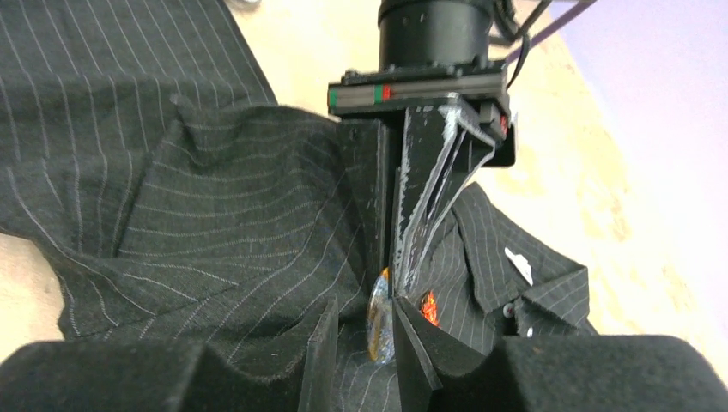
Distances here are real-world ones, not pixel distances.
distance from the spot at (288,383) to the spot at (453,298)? About 225 mm
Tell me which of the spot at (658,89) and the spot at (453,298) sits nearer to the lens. The spot at (453,298)
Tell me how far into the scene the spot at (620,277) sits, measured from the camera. About 408 mm
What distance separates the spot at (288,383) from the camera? About 70 mm
